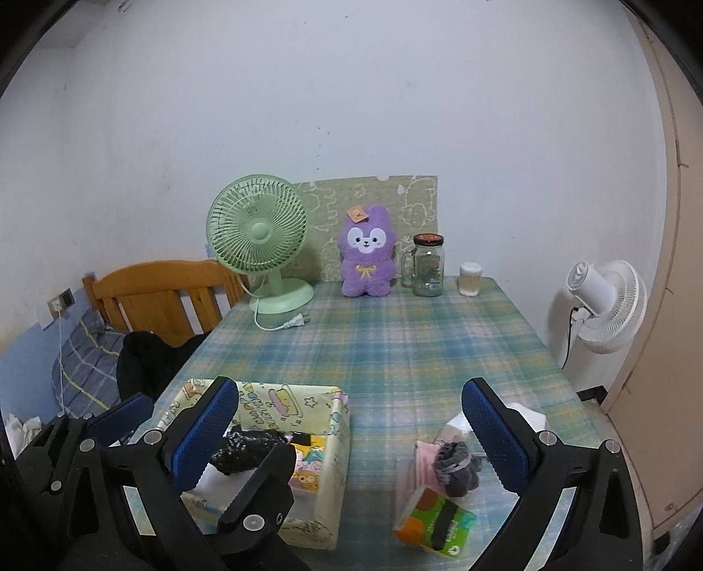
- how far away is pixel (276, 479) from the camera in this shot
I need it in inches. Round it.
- Close to 3 inches.
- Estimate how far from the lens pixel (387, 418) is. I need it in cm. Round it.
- It's roughly 34 centimeters from the lens.
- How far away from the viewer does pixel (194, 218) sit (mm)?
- 704 millimeters or so.
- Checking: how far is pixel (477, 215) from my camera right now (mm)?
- The camera is 642 millimeters from pixel (477, 215).
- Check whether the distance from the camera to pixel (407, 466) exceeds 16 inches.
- nope
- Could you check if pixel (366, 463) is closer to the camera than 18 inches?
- yep
